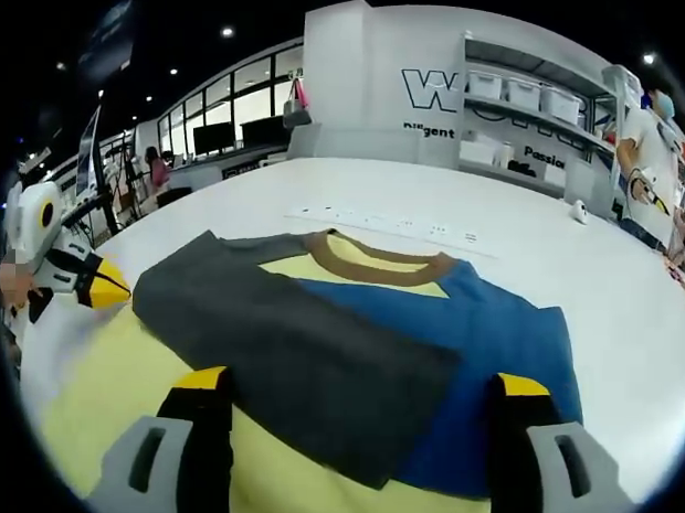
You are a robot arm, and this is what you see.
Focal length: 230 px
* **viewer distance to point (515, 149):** 167 cm
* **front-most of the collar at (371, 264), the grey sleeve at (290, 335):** The grey sleeve
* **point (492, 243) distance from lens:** 24 cm
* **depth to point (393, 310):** 15 cm
